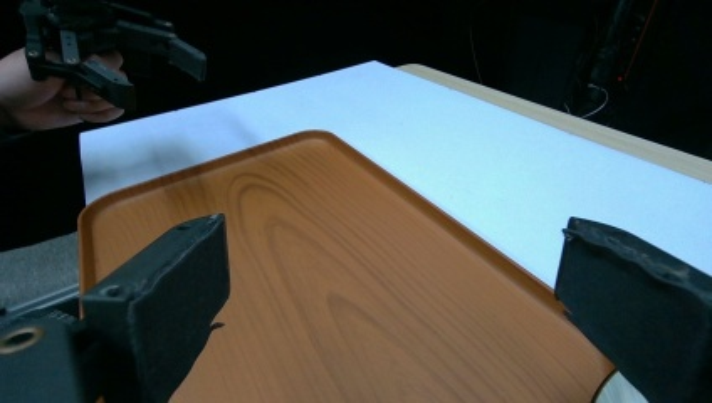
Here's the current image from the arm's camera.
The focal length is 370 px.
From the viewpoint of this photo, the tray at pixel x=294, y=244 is 0.303 meters away.
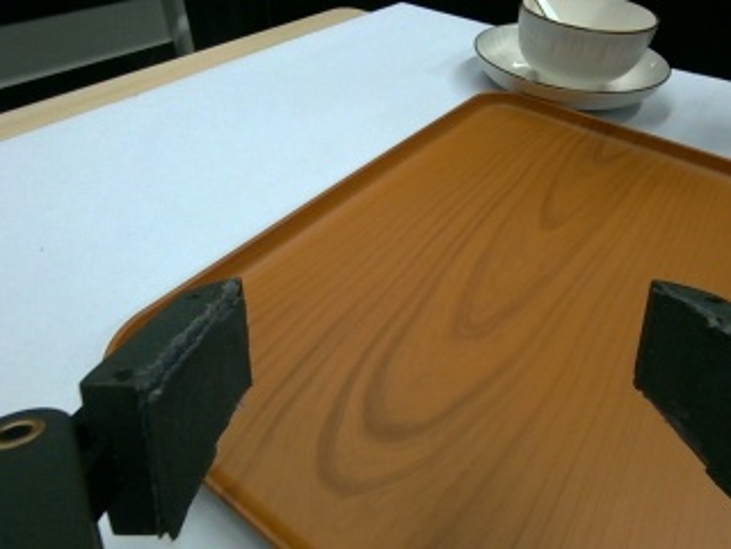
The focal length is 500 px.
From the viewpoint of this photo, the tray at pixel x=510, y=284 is 0.260 meters away.
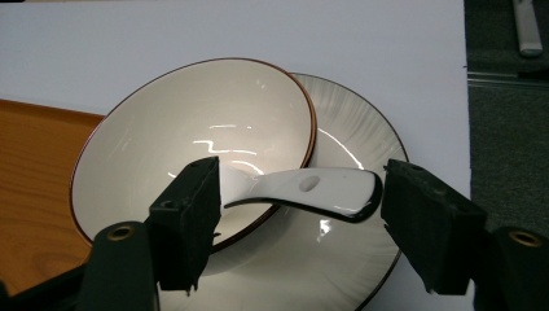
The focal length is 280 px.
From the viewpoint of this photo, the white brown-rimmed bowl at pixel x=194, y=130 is 0.171 meters away.
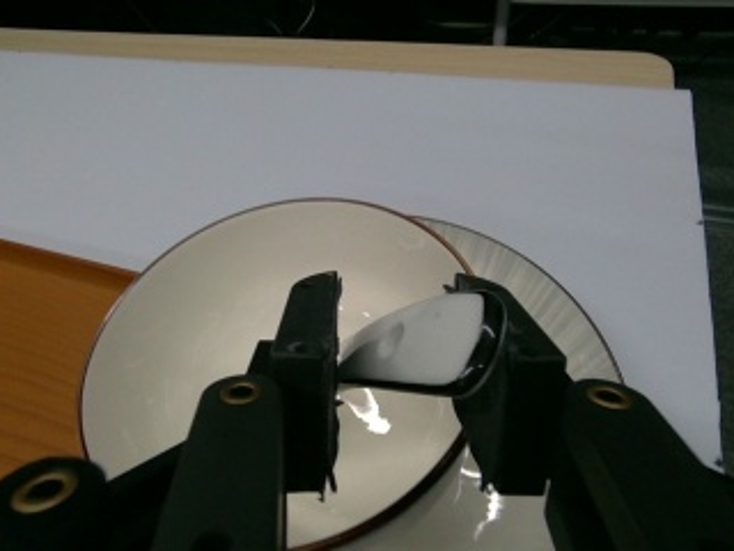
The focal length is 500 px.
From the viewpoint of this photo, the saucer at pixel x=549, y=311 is 0.197 meters away.
